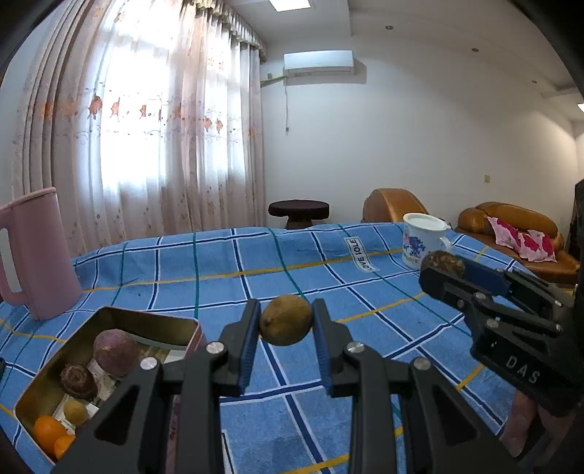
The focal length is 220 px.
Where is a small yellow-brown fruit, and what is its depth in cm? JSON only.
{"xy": [287, 320], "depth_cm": 10.4}
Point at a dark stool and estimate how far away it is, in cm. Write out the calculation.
Location: (298, 212)
Edge pixels: (270, 215), (329, 212)
Apparent size = sqrt((329 - 270)^2 + (215 - 212)^2) = 59 px
Actual size ≈ 57.0 cm
Distance from the camera = focal length * actual size / apparent size = 220 * 57.0 / 59 = 212.5 cm
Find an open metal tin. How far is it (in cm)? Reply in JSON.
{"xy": [120, 321], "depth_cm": 20.4}
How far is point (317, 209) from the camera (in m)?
2.065
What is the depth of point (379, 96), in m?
1.944
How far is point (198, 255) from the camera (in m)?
0.388
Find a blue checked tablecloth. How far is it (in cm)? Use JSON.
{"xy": [256, 270], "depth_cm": 38.9}
